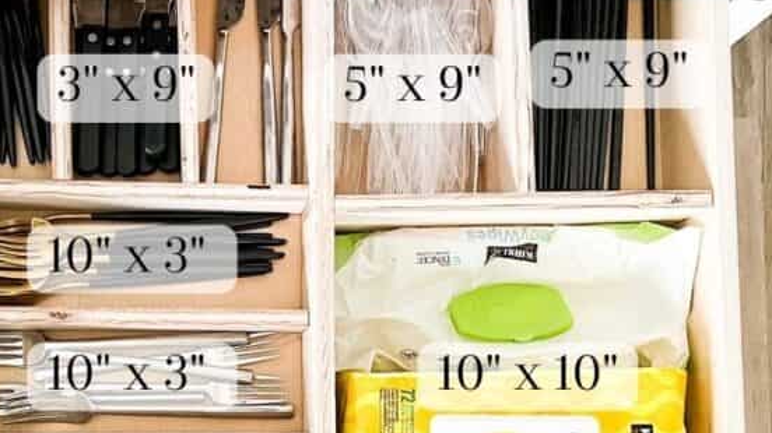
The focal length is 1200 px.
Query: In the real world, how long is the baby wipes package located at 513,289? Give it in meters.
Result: 0.250
